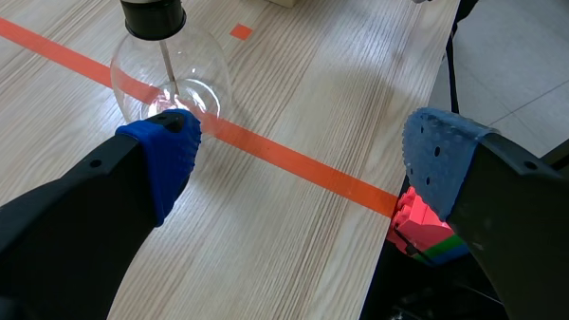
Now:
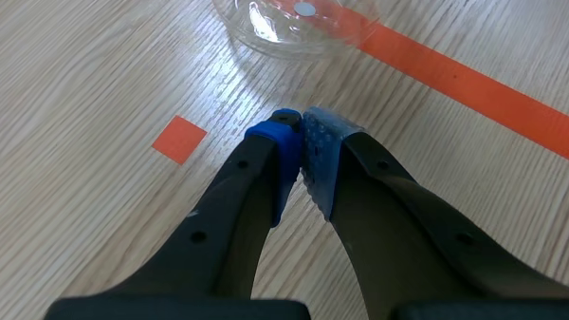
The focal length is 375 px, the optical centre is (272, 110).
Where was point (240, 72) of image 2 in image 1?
hidden
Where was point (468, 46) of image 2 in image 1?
[275, 130]
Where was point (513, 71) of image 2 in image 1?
[298, 142]
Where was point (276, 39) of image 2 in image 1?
hidden
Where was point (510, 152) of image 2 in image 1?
[295, 187]
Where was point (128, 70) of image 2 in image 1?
[72, 164]
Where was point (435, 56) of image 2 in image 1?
[257, 137]
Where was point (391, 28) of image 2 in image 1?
[233, 123]
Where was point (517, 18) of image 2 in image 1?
[301, 111]
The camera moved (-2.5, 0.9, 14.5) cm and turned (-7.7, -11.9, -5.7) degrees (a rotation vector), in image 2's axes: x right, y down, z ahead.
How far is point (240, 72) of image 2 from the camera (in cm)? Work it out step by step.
Match in image 1: hidden, so can't triangulate
Depth ≈ 19.2 cm
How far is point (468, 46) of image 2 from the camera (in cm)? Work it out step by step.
Match in image 1: (275, 130)
Lens distortion: small
Without the rotation = (275, 130) rotated by (7.7, 11.9, 5.7) degrees = (355, 83)
Shift in x = 355 − 468 = -113 px
Pixels from centre = 355 − 272 = 83 px
Depth = (focal length × move right − pixels from centre × move ahead) / shift = (375 × (-2.5) − 83 × 14.5) / (-113) = (-937.5 − 1203.5) / (-113) = -2141 / (-113) = 18.9 cm
